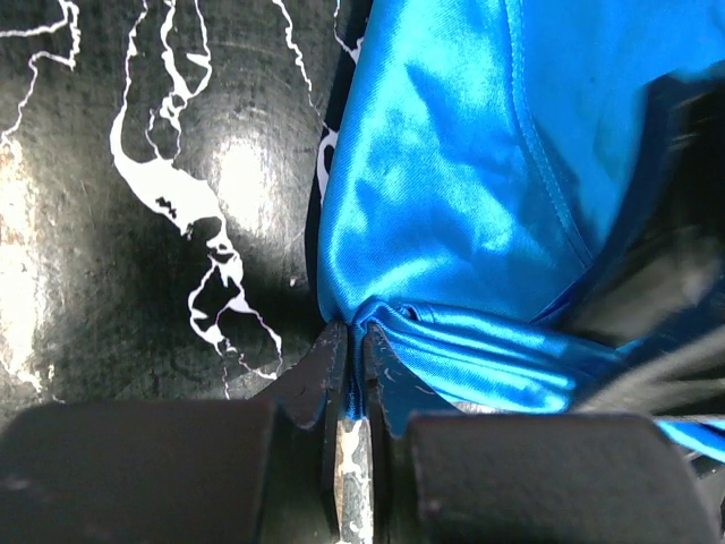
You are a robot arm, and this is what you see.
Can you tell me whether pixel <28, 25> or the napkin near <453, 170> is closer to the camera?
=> pixel <28, 25>
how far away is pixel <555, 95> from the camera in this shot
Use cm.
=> 16.5 cm
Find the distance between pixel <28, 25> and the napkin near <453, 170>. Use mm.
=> 121 mm
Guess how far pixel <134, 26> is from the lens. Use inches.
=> 4.1 in
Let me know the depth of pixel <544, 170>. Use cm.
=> 17.2 cm
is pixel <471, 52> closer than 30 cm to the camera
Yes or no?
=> yes
